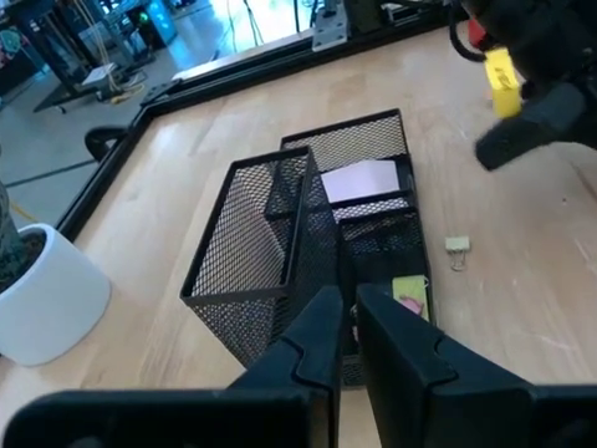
(1) What is the depth value of pixel (503,232)? Answer in a sentence.
Solution: That's 265 mm.
(2) I'm trying to tell which is farther from the camera, pixel (67,91) or pixel (585,225). Answer in a sentence.
Solution: That would be pixel (67,91).
(3) Pixel (217,378) further away than pixel (342,398)?
Solution: Yes
(4) Estimate, in the real 3D scene, the distance from pixel (585,225) to pixel (342,398). Tell me briefly.
Solution: Best guess: 184 mm.
